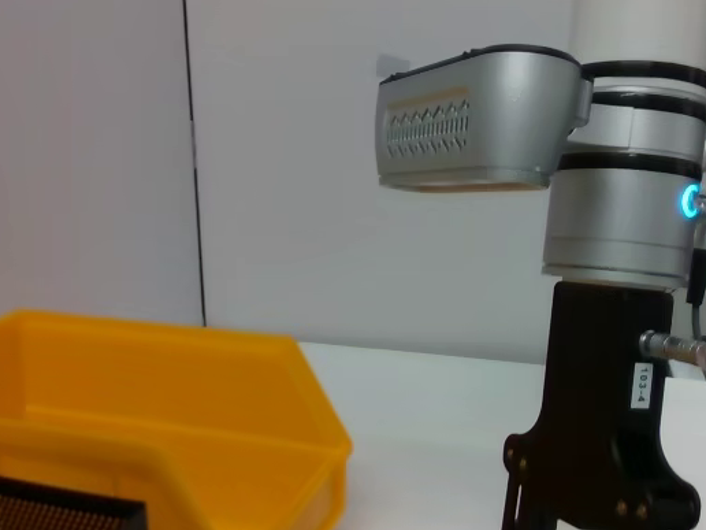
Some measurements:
As far as I can tell, the spot at pixel 78,13 is 65.1 centimeters from the camera.
Between the spot at pixel 427,263 and the spot at pixel 95,515, the lens is nearest to the spot at pixel 95,515.
The distance from the camera to the spot at pixel 368,51 is 76.0 centimeters.
